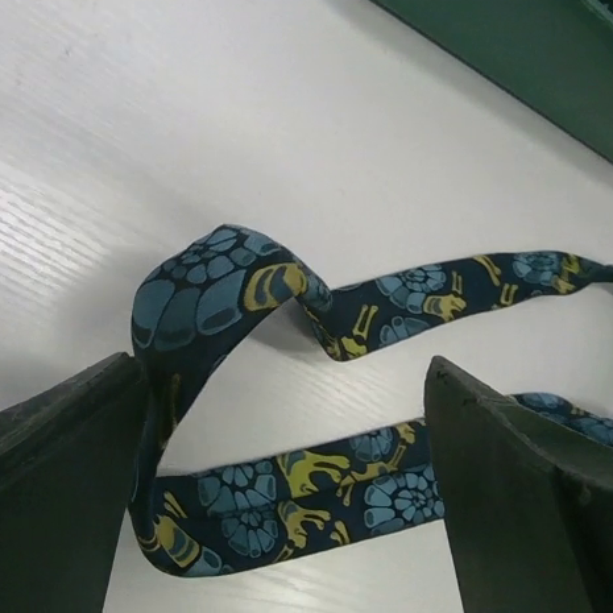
Measured left/right from the fingertips, the dark navy necktie sits 1.7 centimetres left.
